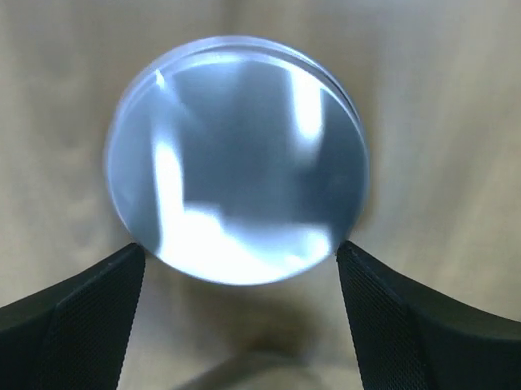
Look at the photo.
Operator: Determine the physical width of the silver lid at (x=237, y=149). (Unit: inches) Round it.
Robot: Somewhere near 3 in.
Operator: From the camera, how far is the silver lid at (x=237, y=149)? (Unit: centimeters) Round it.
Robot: Around 12 cm.
